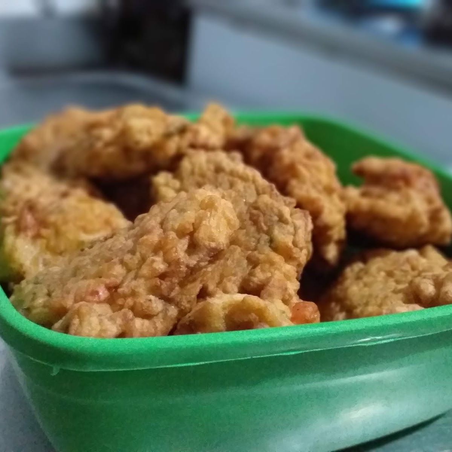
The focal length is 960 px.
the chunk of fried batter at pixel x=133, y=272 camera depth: 11.6 in
